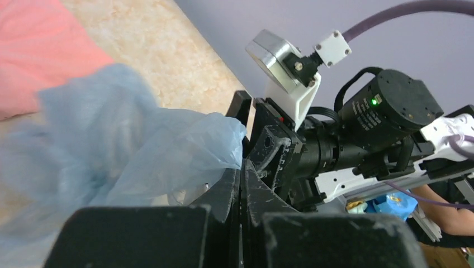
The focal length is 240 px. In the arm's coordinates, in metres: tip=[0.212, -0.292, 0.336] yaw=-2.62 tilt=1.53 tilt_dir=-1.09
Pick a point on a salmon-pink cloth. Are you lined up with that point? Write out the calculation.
Salmon-pink cloth: at (50, 52)
Where the gripper would land if lowered straight down: (109, 250)
Gap right in the picture ≈ -0.193 m
Gap up in the picture ≈ 0.284 m
Picture right, in the arm's axes = (cos(yaw), sin(yaw)) = (cos(-2.62), sin(-2.62)) = (-0.867, -0.498)
Picture up, in the arm's axes = (-sin(yaw), cos(yaw)) = (0.498, -0.867)
Move = gap right * picture right + gap up * picture up = -0.193 * (-0.867, -0.498) + 0.284 * (0.498, -0.867) = (0.309, -0.150) m
Goal = tip + move = (0.212, -0.292) + (0.309, -0.150) = (0.521, -0.442) m
Distance to move = sqrt(0.309^2 + (-0.150)^2) = 0.343 m
Lined up (within 0.02 m)? 0.343 >= 0.02, so no
